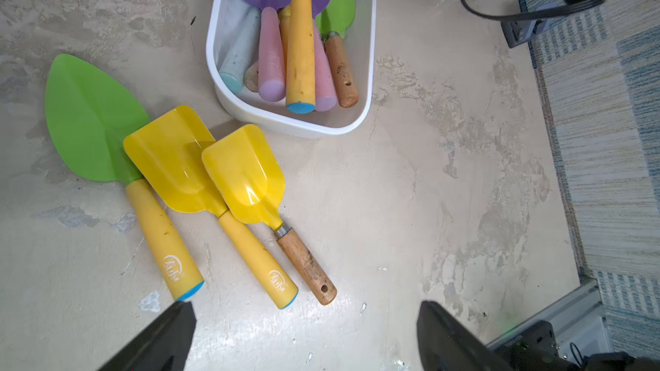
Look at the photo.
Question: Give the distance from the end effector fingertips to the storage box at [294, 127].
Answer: 16.6 centimetres in a straight line.

